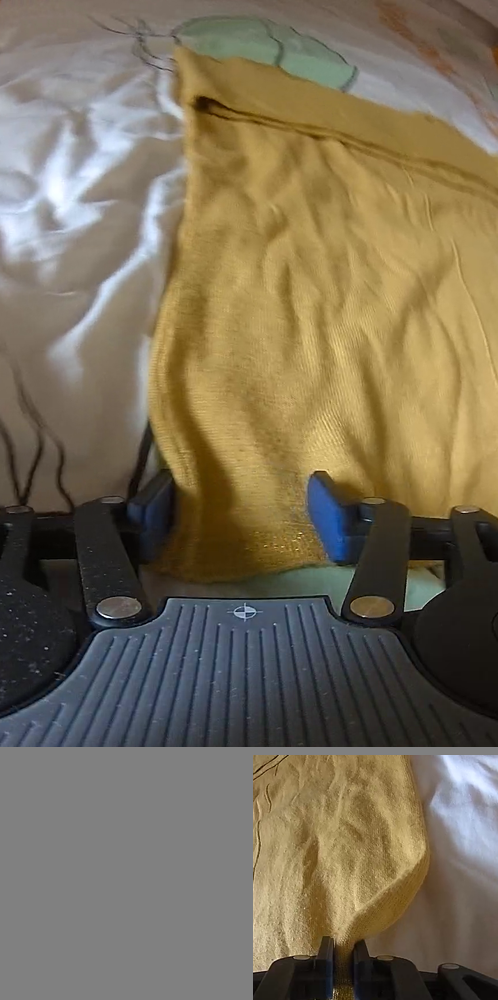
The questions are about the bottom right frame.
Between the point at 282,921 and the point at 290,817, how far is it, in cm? about 10.7 cm
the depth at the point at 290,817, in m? about 0.279 m
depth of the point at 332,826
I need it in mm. about 242 mm
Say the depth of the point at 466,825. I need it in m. about 0.178 m
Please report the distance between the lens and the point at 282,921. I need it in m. about 0.228 m
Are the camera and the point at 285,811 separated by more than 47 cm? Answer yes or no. no
